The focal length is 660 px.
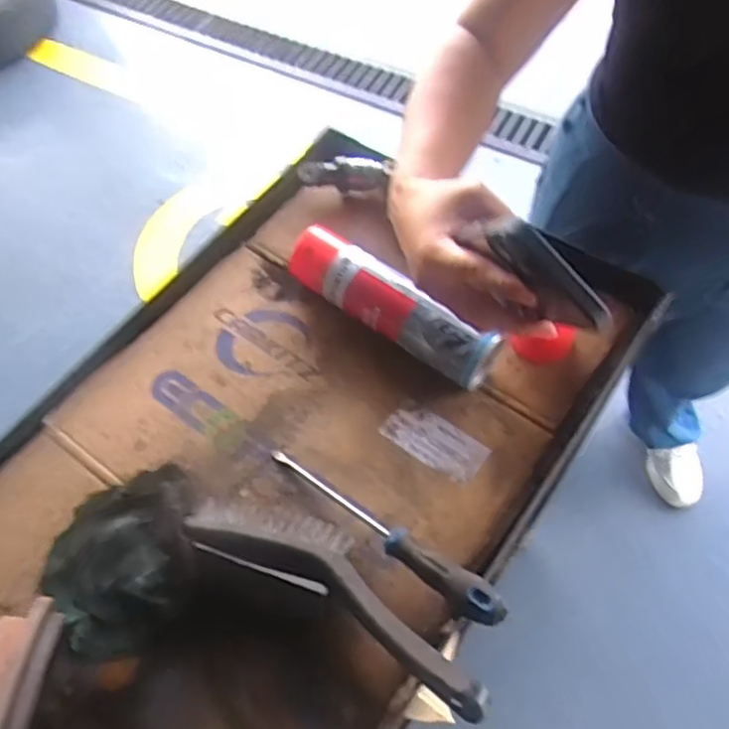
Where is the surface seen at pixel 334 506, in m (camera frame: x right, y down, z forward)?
(-0.028, 0.131, 0.609)

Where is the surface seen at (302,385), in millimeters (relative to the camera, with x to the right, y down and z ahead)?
(-65, 22, 682)

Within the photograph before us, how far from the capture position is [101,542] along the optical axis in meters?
0.59

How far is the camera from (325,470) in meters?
0.64

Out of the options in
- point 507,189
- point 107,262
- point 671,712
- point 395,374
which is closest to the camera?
point 395,374

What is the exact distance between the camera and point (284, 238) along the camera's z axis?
79.1cm

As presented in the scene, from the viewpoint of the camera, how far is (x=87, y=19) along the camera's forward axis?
237.9 cm

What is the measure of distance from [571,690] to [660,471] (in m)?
0.53

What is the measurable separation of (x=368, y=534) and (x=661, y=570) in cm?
106.8

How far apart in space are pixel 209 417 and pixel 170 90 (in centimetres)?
192.6

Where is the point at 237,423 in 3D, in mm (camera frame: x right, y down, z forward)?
(-128, 60, 663)

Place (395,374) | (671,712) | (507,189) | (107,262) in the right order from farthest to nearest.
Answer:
1. (507,189)
2. (107,262)
3. (671,712)
4. (395,374)

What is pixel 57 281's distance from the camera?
1.85 metres

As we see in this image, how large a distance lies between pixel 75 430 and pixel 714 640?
1312mm

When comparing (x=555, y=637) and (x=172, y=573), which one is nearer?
(x=172, y=573)

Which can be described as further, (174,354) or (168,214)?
(168,214)

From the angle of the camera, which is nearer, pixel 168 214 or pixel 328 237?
pixel 328 237

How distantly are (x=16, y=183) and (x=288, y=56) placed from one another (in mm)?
986

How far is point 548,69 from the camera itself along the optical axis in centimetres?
193.6

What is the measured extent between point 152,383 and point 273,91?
5.827ft

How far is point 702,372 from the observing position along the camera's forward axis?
42.53 inches

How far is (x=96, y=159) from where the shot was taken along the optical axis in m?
2.09

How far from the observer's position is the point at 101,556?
0.59m
